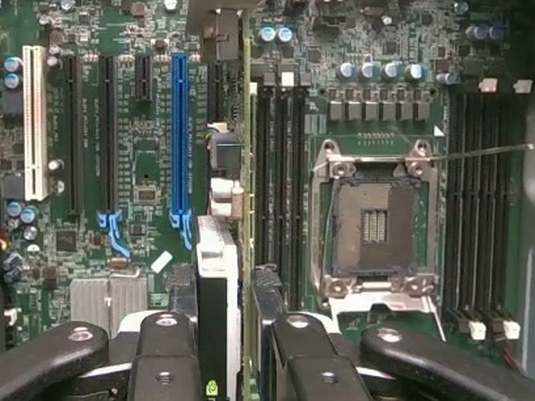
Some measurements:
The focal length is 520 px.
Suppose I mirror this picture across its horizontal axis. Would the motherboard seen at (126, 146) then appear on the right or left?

left

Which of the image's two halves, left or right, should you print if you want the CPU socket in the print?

right

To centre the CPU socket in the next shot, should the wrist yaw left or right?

right

